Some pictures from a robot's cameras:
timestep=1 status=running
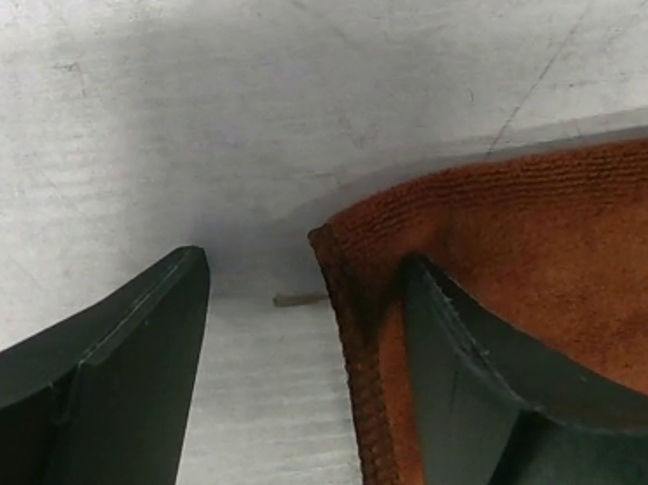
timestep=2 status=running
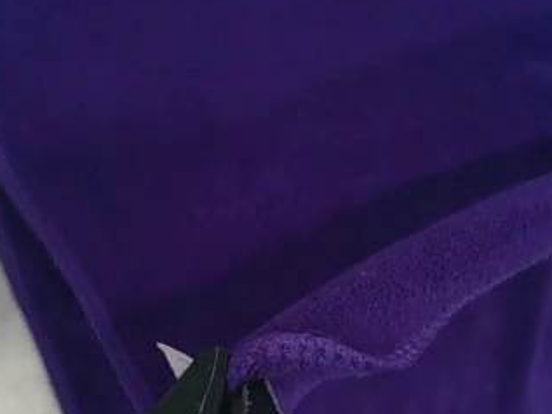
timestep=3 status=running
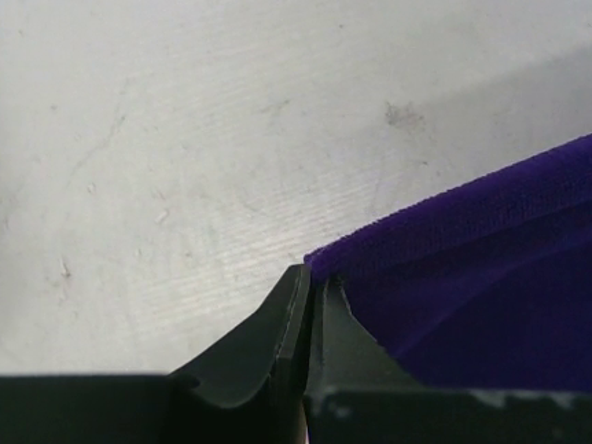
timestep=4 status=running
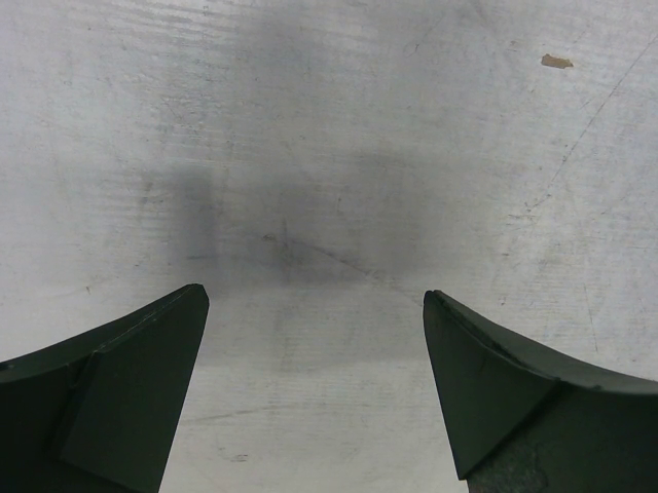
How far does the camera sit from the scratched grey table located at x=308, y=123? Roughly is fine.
6 inches

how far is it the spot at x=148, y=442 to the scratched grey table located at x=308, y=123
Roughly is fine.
4 inches

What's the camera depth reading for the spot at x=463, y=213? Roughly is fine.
7 inches

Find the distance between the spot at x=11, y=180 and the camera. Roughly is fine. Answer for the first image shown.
6 inches

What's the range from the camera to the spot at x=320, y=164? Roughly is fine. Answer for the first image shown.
6 inches

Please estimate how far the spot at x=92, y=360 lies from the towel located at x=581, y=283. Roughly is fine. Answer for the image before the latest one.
10 inches

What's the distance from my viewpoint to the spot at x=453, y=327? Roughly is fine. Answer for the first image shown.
4 inches

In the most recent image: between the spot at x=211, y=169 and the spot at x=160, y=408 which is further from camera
the spot at x=211, y=169

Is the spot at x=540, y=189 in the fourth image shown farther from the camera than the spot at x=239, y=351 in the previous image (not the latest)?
yes

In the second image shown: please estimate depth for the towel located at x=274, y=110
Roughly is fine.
11 inches

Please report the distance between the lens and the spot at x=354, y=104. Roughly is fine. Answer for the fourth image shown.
6 inches

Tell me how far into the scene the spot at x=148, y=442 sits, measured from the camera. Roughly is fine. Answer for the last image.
4 inches

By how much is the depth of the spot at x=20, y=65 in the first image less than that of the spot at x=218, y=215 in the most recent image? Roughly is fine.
1 inch

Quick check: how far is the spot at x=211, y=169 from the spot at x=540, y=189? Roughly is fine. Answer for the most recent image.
5 inches

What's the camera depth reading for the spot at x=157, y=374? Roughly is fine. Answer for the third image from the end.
10 inches

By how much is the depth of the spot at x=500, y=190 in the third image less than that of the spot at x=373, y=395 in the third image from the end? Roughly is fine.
6 inches

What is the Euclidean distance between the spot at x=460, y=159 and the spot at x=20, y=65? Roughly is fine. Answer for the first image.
4 inches

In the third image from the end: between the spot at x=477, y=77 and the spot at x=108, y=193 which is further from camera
the spot at x=477, y=77

